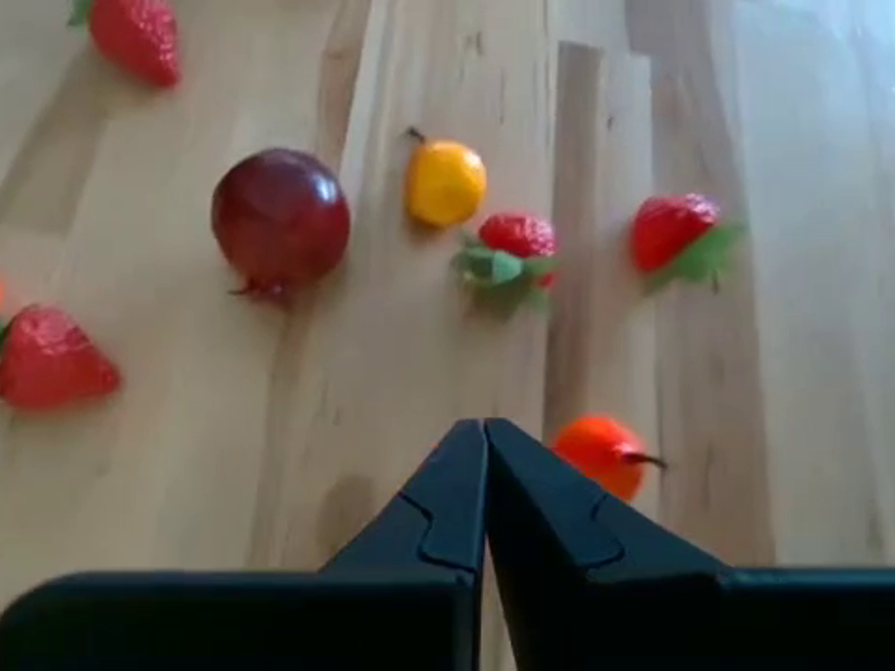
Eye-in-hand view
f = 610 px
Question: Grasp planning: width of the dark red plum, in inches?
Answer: 1.7

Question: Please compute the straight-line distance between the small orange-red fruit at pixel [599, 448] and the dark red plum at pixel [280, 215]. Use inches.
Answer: 5.0

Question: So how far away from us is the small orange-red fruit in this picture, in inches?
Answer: 7.7

